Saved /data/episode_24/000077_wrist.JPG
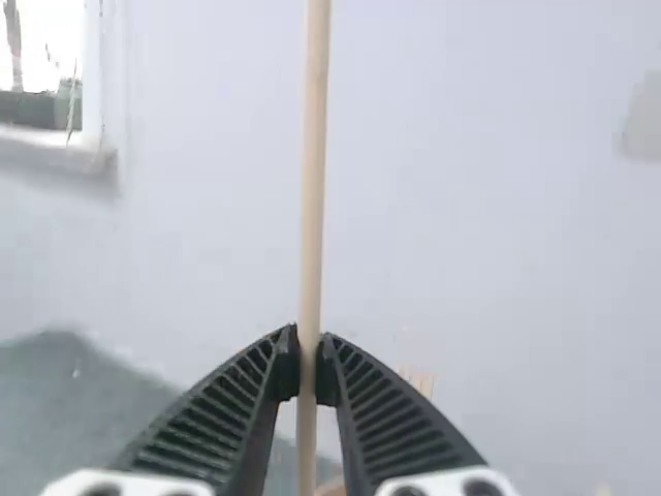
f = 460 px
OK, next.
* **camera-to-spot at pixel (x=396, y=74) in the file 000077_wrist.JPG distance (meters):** 0.42
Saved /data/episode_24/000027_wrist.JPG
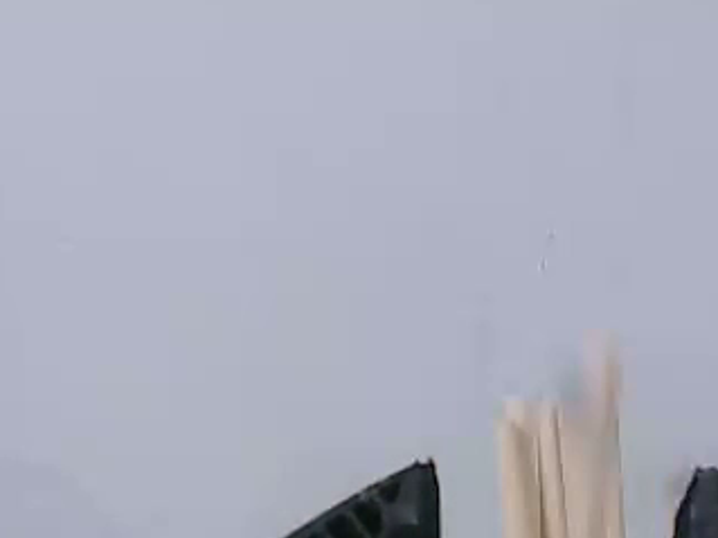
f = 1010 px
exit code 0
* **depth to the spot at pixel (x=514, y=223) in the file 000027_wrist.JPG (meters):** 0.39
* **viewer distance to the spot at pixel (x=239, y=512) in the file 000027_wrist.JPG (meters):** 0.51
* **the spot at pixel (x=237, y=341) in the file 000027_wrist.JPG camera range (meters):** 0.47
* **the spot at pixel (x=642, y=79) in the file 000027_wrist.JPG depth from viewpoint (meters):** 0.35
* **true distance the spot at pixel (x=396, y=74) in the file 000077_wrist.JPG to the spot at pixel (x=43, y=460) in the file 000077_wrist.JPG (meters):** 0.48
